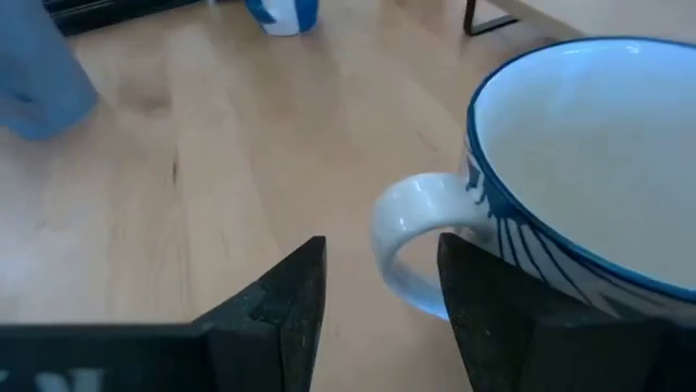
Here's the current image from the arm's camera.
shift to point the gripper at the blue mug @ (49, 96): Left 9 inches / up 1 inch.
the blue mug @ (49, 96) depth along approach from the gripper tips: 7 inches.
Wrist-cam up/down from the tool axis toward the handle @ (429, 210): Up.
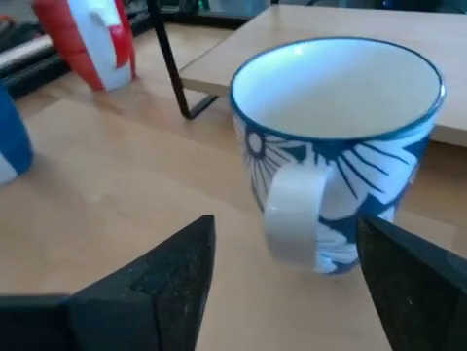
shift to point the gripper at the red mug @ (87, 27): Left 7 inches / up 3 inches.
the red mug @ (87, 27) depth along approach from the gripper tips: 10 inches.
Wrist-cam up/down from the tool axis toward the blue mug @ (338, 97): Up.
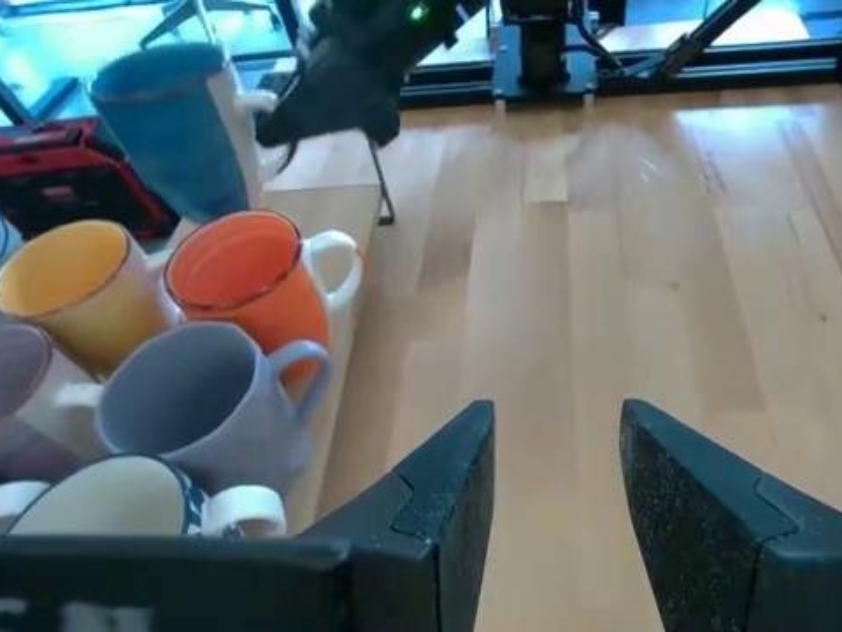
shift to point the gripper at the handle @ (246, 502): Left 5 inches / down 5 inches.
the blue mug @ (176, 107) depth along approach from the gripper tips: 11 inches.
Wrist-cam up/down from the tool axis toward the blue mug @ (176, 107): Up.
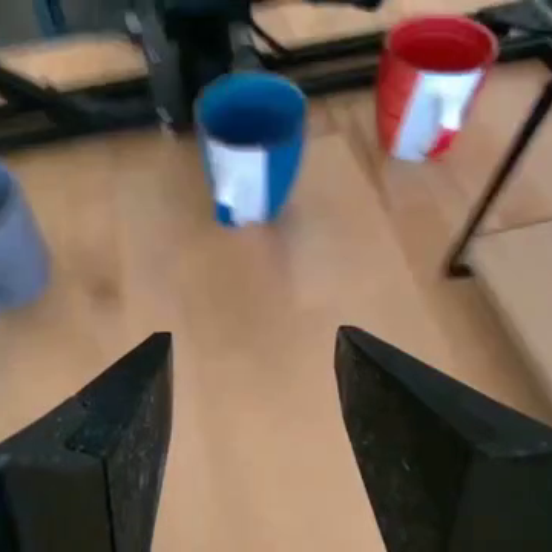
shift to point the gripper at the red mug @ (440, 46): Right 8 inches / up 4 inches.
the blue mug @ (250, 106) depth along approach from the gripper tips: 13 inches.
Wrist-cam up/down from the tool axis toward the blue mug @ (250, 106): Up.
